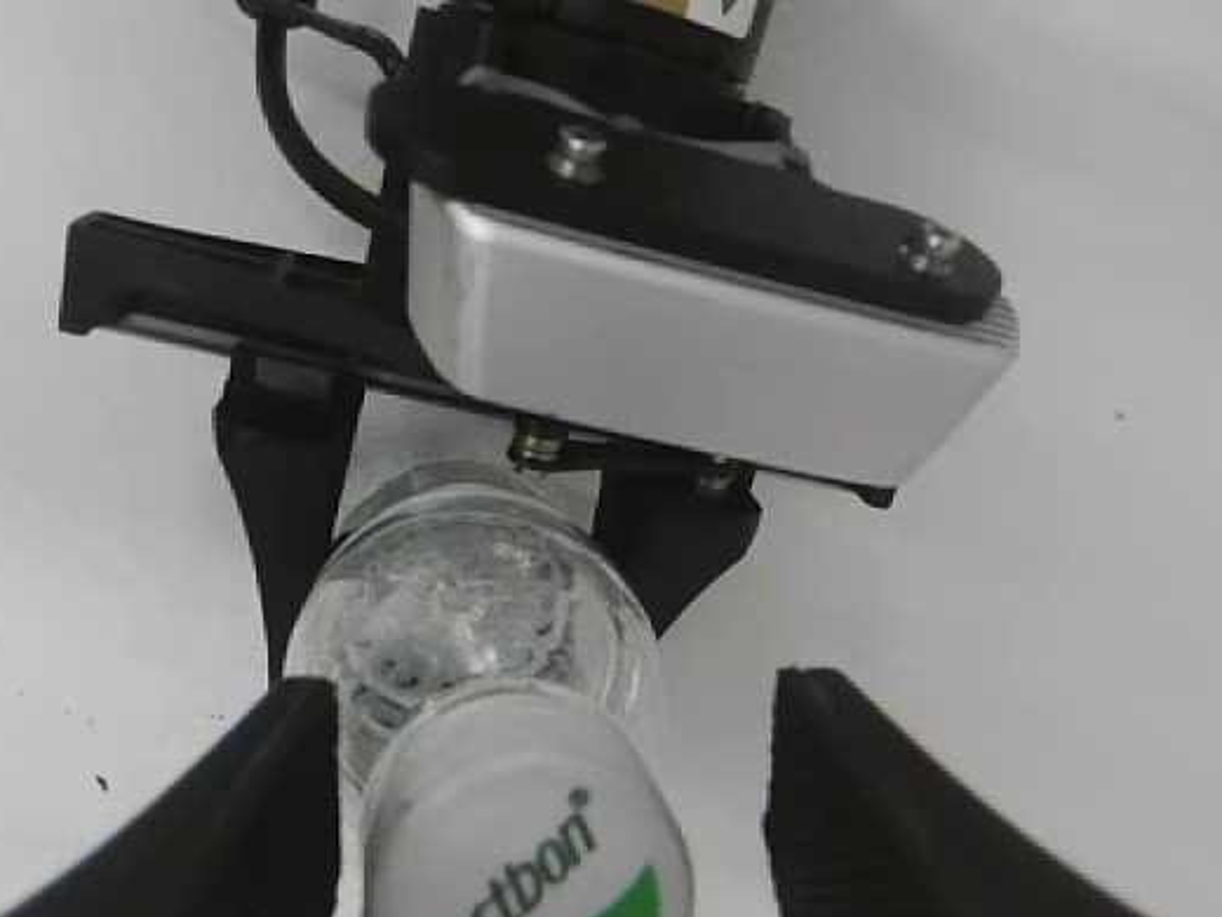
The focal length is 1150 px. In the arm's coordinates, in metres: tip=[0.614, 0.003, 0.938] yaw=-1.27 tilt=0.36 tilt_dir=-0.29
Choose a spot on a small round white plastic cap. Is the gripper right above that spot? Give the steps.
Small round white plastic cap: pixel (529, 880)
Going straight down, the gripper lands at: (563, 763)
Gap right in the picture ≈ -0.006 m
Gap up in the picture ≈ -0.008 m
Picture right, in the arm's axes = (cos(yaw), sin(yaw)) = (cos(-1.27), sin(-1.27)) = (0.296, -0.955)
Picture up, in the arm's axes = (-sin(yaw), cos(yaw)) = (0.955, 0.296)
Move = gap right × picture right + gap up × picture up = -0.006 × (0.296, -0.955) + (-0.008) × (0.955, 0.296) = (-0.009, 0.003) m
Goal = tip + move = (0.614, 0.003) + (-0.009, 0.003) = (0.605, 0.006) m
Distance to move = √((-0.009)² + 0.003²) = 0.009 m
Lined up (within 0.02 m)? 0.009 < 0.02, so yes
